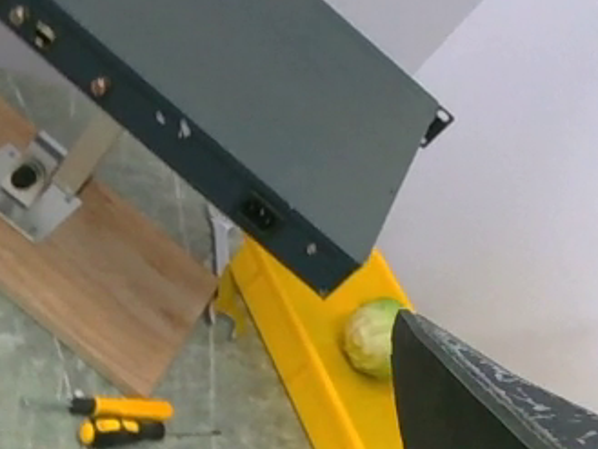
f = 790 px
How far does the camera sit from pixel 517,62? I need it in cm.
112.0 centimetres.

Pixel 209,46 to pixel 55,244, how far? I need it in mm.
300 millimetres.

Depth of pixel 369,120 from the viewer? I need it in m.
0.629 metres.

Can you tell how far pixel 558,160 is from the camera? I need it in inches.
41.5 inches.

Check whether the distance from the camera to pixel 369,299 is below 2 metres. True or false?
True.

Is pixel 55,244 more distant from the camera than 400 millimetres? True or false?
True.

